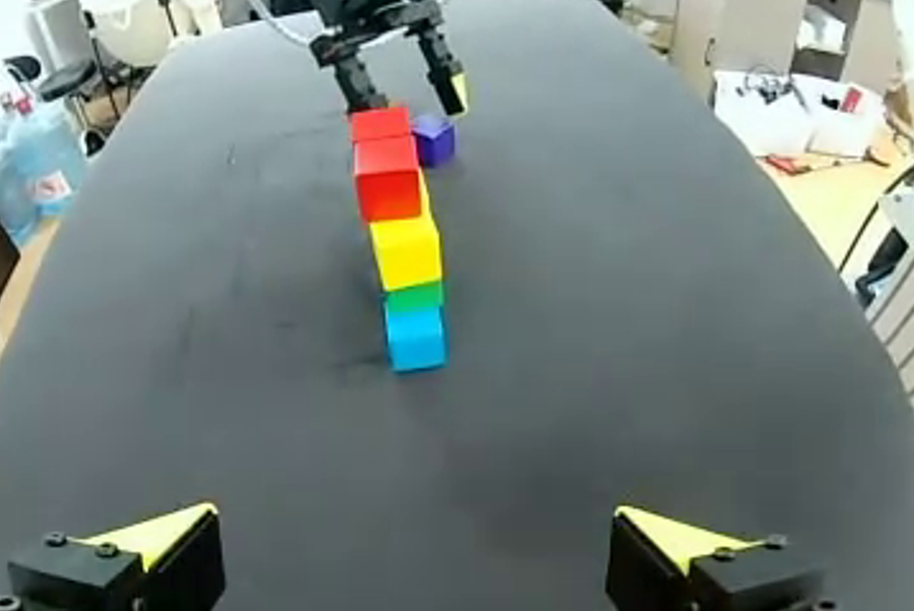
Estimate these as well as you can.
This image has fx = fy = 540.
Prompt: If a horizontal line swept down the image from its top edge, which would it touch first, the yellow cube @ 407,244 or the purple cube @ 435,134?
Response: The purple cube

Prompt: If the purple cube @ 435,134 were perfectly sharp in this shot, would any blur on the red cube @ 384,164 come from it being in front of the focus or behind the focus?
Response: In front of the focus

